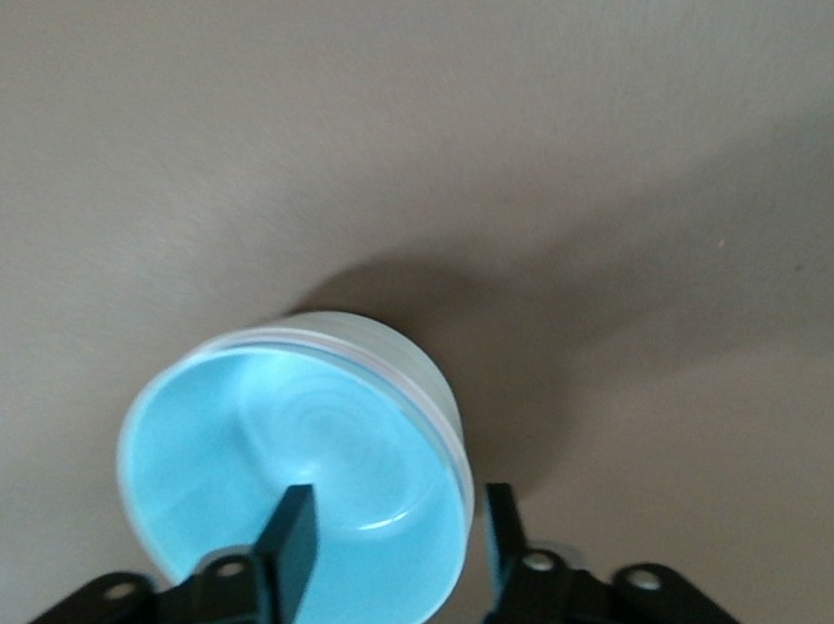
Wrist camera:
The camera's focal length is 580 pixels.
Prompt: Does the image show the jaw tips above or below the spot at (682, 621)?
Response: Above.

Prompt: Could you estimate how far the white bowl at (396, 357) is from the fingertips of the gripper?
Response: Roughly 5.6 centimetres.

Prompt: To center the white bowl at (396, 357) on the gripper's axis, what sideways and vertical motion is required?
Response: Left by 0.3 centimetres; up by 3.6 centimetres.

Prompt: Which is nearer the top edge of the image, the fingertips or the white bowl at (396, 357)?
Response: The white bowl at (396, 357).

